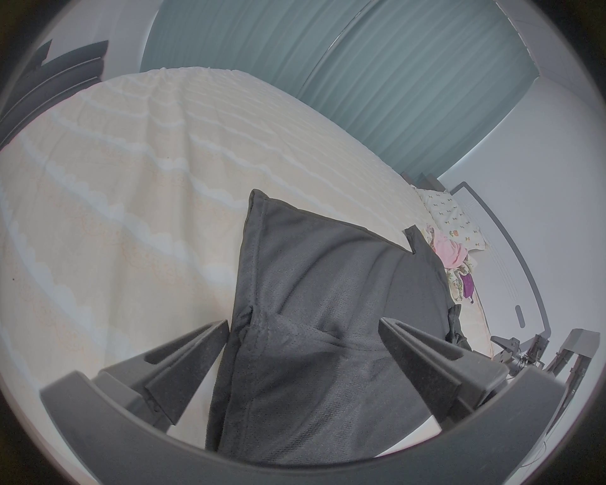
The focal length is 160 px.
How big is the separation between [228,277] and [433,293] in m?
0.438

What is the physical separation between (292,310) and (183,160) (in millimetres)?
189

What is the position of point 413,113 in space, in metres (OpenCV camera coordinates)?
(0.983, -1.147, 1.037)

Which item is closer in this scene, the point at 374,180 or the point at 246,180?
the point at 246,180

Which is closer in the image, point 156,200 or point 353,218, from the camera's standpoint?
point 156,200

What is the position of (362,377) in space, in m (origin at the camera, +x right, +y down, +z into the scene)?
(0.055, 0.123, 0.118)

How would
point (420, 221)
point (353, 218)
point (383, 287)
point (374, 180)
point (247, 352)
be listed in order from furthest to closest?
point (420, 221), point (374, 180), point (353, 218), point (383, 287), point (247, 352)

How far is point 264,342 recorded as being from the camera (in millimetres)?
100

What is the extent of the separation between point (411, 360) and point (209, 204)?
18.8 cm

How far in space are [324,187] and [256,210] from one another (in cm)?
17.0

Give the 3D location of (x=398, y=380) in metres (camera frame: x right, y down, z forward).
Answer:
(0.110, 0.158, 0.136)

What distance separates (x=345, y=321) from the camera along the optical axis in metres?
0.149

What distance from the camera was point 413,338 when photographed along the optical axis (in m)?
0.061

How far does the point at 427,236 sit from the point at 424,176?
1.530 metres

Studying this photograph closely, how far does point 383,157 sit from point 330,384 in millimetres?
1824

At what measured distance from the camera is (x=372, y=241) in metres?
0.262

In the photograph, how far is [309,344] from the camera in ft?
0.375

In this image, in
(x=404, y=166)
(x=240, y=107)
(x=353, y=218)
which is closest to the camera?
(x=353, y=218)

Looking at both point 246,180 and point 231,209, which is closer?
point 231,209

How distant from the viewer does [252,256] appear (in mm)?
136

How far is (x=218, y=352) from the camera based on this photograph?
77mm

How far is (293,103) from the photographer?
2.239 feet

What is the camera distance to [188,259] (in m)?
0.107
